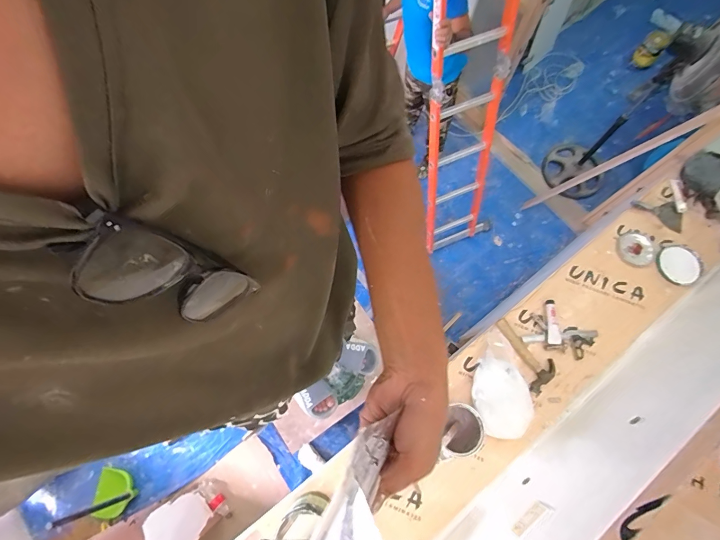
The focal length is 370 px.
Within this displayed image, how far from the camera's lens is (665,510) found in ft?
1.212

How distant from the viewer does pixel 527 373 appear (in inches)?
57.54

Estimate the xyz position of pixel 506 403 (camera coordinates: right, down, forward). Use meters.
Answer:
(0.519, 0.474, 1.328)

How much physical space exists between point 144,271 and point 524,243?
9.165 feet

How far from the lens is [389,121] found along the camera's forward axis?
0.320m

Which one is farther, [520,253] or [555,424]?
[520,253]

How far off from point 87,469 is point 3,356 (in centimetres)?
271.5

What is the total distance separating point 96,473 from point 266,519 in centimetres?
152.5

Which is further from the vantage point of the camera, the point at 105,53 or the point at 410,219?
the point at 410,219

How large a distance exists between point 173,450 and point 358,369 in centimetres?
155.2

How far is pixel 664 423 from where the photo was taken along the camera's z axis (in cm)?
114.6

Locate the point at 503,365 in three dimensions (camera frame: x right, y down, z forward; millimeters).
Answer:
(548, 364, 1426)

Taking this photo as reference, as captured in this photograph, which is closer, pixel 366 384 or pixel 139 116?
pixel 139 116

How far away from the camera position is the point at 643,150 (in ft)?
7.325

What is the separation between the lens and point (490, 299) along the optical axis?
2.524 metres

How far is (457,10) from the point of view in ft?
5.034

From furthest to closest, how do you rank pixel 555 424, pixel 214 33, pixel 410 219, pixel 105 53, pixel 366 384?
1. pixel 366 384
2. pixel 555 424
3. pixel 410 219
4. pixel 214 33
5. pixel 105 53

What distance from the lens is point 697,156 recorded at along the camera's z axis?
187.0cm

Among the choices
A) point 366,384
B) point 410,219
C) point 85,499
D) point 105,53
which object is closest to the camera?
point 105,53

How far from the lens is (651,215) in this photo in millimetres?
1719

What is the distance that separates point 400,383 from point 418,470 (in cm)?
6.3

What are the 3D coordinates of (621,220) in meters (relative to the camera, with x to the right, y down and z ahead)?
(1.201, -0.225, 1.716)

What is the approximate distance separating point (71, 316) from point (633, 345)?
5.880 ft
